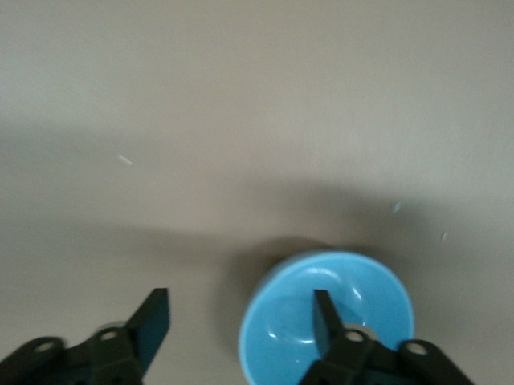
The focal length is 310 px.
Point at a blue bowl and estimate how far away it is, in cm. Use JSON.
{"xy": [277, 344], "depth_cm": 24.3}
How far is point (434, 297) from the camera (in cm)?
28.8
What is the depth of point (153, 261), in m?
0.249
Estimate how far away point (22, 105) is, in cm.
21.8
